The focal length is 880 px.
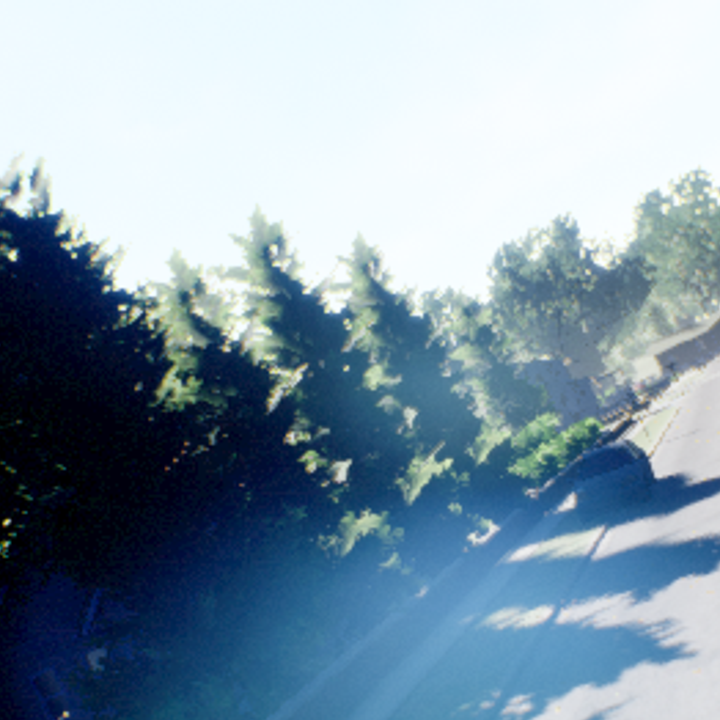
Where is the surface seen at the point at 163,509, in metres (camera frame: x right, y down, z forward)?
(-3.20, 2.57, 14.91)

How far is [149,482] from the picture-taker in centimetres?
1400

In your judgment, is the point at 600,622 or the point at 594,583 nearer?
the point at 600,622

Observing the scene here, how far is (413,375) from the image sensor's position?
28.5 m

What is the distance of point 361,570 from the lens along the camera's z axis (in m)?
17.9

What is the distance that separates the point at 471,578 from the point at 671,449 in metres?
14.2

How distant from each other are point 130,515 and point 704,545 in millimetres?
9527

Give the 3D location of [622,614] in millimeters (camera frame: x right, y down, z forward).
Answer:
(3949, 3841, 12467)

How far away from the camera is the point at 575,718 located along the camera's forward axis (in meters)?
9.13

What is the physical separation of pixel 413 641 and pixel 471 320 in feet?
190

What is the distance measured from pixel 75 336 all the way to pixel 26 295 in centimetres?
149

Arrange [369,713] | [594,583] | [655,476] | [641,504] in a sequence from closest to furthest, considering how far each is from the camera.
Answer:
[369,713] → [594,583] → [641,504] → [655,476]

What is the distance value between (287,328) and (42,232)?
8150mm

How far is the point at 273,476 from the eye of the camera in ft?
60.7

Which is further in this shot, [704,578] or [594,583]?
[594,583]

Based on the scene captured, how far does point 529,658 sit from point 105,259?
9777mm

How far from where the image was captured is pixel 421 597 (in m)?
18.4

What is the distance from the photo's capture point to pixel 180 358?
1840 cm

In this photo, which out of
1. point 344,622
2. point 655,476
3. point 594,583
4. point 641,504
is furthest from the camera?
point 655,476

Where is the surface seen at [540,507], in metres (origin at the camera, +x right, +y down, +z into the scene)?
(6.21, 5.12, 29.25)

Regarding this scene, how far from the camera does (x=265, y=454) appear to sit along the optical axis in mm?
18056

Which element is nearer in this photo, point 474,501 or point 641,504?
point 641,504

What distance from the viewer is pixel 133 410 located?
49.3 ft
